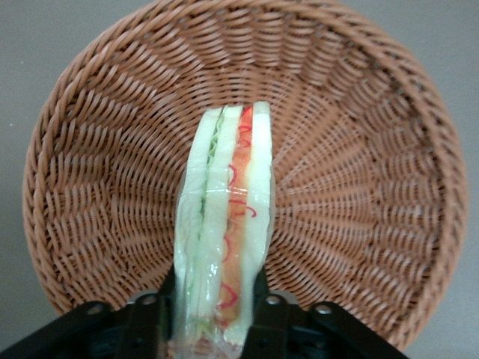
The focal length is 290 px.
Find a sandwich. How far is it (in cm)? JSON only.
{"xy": [225, 217], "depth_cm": 14.6}
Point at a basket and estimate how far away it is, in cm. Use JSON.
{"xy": [358, 171], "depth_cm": 22.7}
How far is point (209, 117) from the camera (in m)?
0.18
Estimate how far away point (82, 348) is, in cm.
10.0
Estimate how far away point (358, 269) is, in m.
0.24
